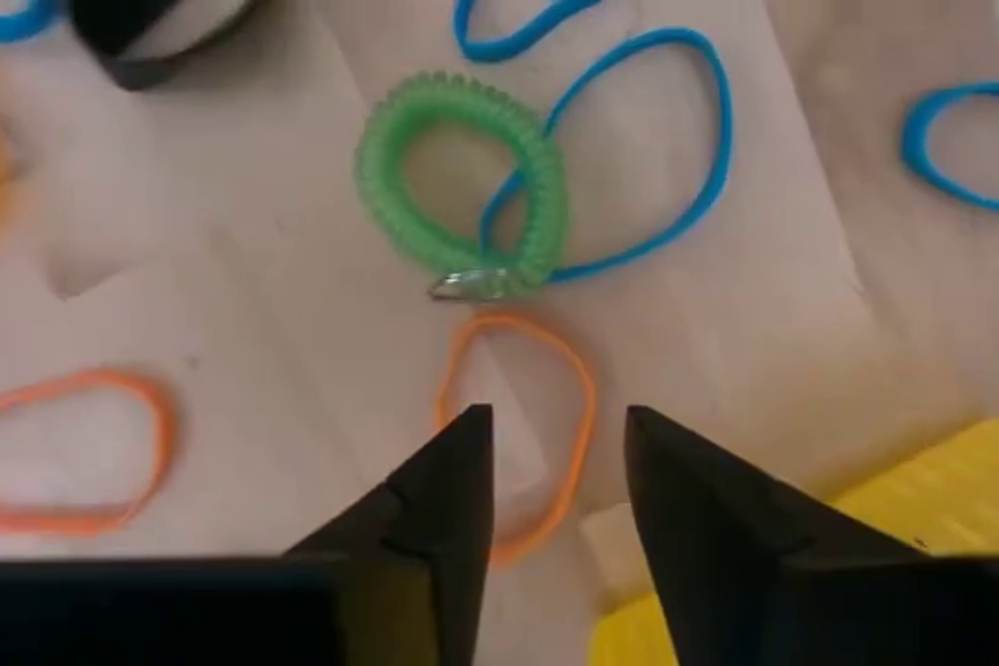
Lining up the fingers on the yellow basket at (996, 493) means moving them 95 millimetres to the right and 23 millimetres down.
The fingertips would draw level with the yellow basket at (996, 493) after a forward move of 13 millimetres.
